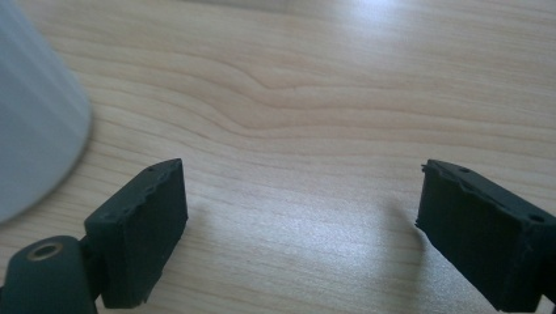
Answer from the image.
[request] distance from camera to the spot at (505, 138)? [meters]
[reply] approx. 0.125 m
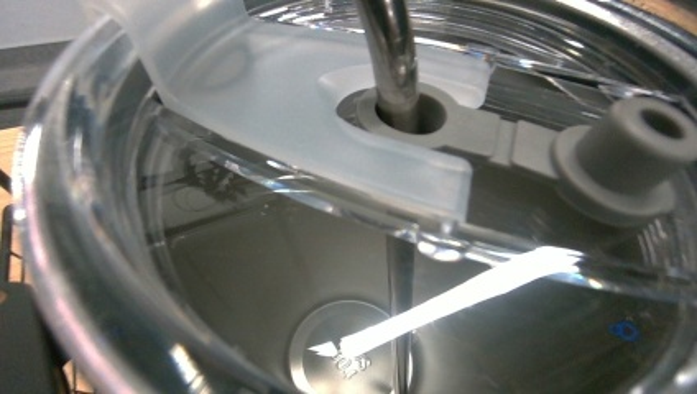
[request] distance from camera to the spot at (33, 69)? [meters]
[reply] approx. 1.329 m
